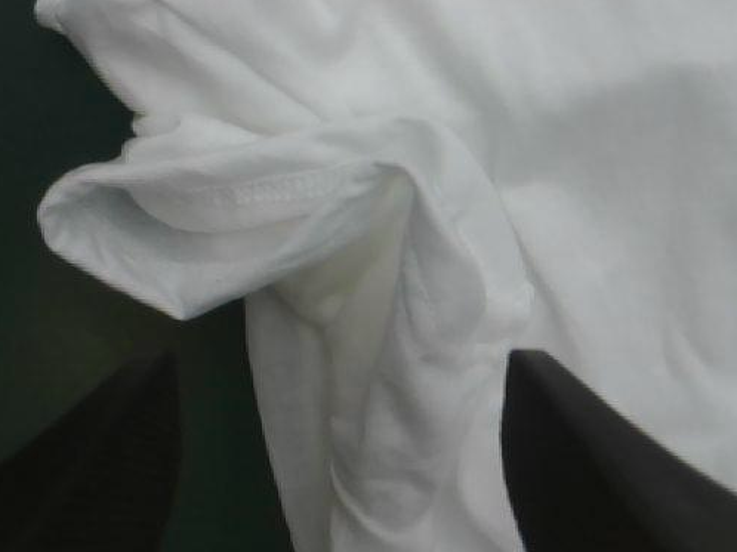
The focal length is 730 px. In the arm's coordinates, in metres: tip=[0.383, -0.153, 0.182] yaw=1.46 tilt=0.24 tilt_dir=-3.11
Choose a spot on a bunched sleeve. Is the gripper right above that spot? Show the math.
Bunched sleeve: at (215, 224)
Spot straight below the gripper: (356, 283)
Error right in the picture ≈ -0.036 m
Error up in the picture ≈ 0.019 m
Picture right, in the arm's axes = (cos(yaw), sin(yaw)) = (cos(1.46), sin(1.46)) = (0.111, 0.994)
Picture up, in the arm's axes = (-sin(yaw), cos(yaw)) = (-0.994, 0.111)
Move = error right × picture right + error up × picture up = -0.036 × (0.111, 0.994) + 0.019 × (-0.994, 0.111) = (-0.023, -0.034) m
Goal = tip + move = (0.383, -0.153) + (-0.023, -0.034) = (0.360, -0.187) m
Length of the move = √((-0.023)² + (-0.034)²) = 0.041 m
Lined up (within 0.02 m)? 0.041 ≥ 0.02, so no
